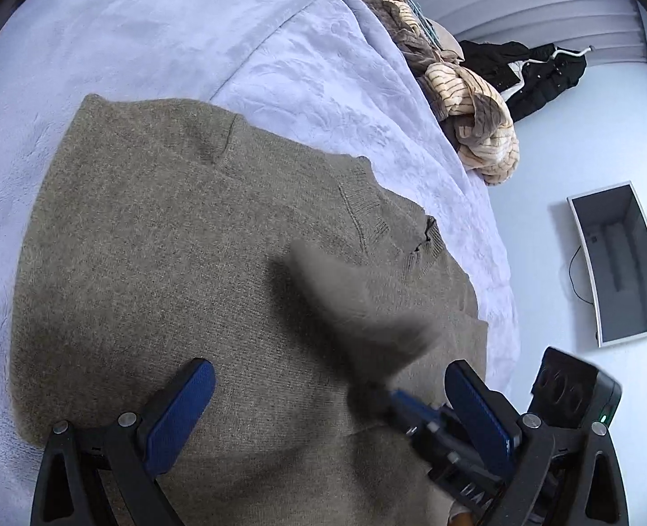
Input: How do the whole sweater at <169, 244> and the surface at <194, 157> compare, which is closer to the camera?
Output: whole sweater at <169, 244>
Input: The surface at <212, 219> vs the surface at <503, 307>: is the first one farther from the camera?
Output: No
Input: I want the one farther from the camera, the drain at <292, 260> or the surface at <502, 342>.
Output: Can't see any drain
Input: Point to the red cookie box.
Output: Not in frame
